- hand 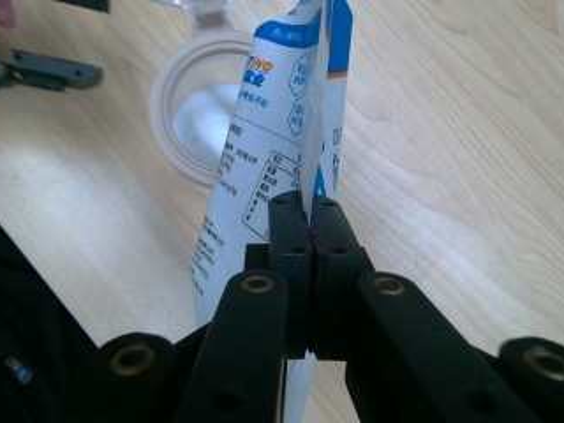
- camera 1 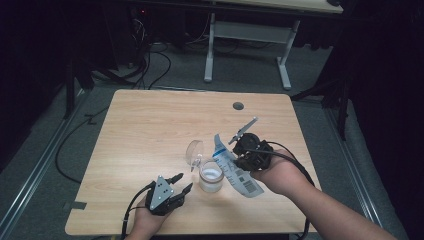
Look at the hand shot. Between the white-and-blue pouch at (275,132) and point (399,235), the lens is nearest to the white-and-blue pouch at (275,132).
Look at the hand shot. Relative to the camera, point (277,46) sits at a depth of twelve centimetres.
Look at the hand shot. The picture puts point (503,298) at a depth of twenty-nine centimetres.
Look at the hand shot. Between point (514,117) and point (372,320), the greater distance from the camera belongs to point (514,117).
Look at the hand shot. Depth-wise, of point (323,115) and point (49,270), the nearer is point (323,115).
